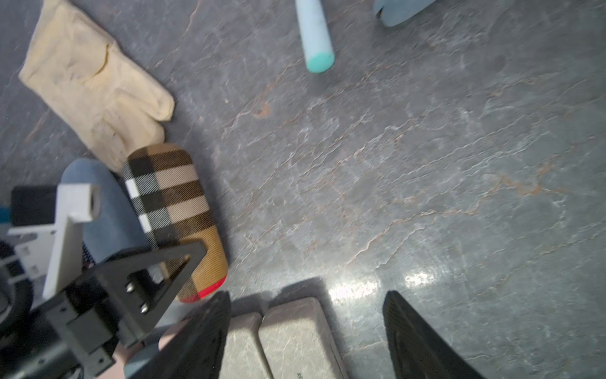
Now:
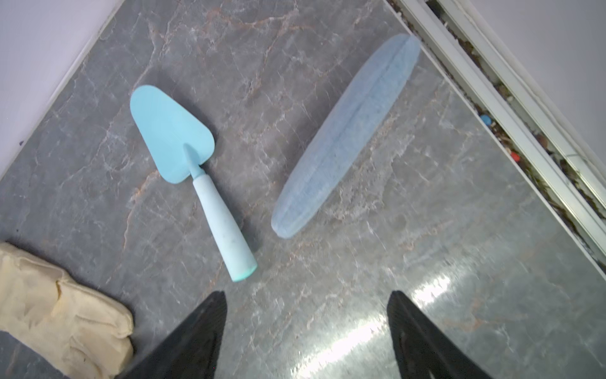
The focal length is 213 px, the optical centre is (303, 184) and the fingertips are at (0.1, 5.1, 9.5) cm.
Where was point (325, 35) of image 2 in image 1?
out of view
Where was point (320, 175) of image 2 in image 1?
out of view
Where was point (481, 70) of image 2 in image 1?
out of view
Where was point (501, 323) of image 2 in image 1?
[562, 195]
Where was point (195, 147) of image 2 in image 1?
out of view
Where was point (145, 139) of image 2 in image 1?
out of view
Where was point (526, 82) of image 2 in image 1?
out of view
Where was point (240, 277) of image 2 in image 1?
[316, 64]
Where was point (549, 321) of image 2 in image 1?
out of view
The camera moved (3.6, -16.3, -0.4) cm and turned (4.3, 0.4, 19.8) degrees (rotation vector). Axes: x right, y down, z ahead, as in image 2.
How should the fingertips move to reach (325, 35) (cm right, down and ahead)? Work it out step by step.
Match in image 1: out of view, so can't triangulate
Estimated depth ≈ 19.3 cm
Right of the camera ≈ 2.0 cm
Down from the camera ≈ -12.6 cm
From the fingertips = (right, down, depth) - fingertips = (2.0, -12.6, 19.3) - (0.1, 5.1, 9.5) = (1.9, -17.7, 9.8) cm
Between the fingers? no
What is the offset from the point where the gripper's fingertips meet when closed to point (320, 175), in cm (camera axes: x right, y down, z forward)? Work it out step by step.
Match in image 1: out of view, so can't triangulate
Estimated depth ≈ 14.5 cm
Right of the camera = (x - centre x) · depth / focal length = (320 - 303) · 14.5 / 213 = 1.2 cm
Down from the camera = (y - centre y) · depth / focal length = (175 - 184) · 14.5 / 213 = -0.6 cm
From the fingertips = (right, down, depth) - fingertips = (1.2, -0.6, 14.5) - (0.1, 5.1, 9.5) = (1.1, -5.7, 5.0) cm
Between the fingers? no
